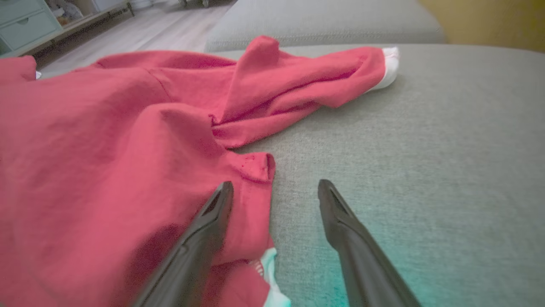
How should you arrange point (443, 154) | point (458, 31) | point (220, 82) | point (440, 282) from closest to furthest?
point (440, 282)
point (443, 154)
point (220, 82)
point (458, 31)

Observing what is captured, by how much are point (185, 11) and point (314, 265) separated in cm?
276.2

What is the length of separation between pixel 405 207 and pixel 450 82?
165 mm

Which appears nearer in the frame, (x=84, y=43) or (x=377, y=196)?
(x=377, y=196)

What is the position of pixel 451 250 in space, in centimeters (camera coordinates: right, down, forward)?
(9.1, 4.1, 10.5)

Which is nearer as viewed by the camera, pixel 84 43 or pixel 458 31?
pixel 458 31

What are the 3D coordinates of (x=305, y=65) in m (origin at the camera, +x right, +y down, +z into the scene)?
(0.028, -0.091, 0.181)

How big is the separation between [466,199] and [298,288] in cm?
11.1

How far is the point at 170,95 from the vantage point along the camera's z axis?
6.51 inches

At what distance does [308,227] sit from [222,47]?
48.9 cm

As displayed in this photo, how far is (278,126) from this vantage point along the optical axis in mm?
167

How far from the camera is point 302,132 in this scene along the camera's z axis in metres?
0.170

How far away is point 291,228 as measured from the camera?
0.383 feet

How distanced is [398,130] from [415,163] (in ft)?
0.112

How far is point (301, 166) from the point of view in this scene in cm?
14.6

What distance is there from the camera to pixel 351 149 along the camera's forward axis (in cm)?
15.2

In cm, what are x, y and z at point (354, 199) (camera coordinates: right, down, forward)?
(4.9, 1.7, 12.7)

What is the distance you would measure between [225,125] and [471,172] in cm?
16.9

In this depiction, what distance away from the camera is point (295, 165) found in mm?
148

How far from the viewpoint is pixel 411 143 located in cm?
15.1

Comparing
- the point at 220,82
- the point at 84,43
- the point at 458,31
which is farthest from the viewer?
the point at 84,43

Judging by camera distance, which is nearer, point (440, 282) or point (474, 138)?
point (440, 282)

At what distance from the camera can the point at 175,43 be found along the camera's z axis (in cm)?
148.6
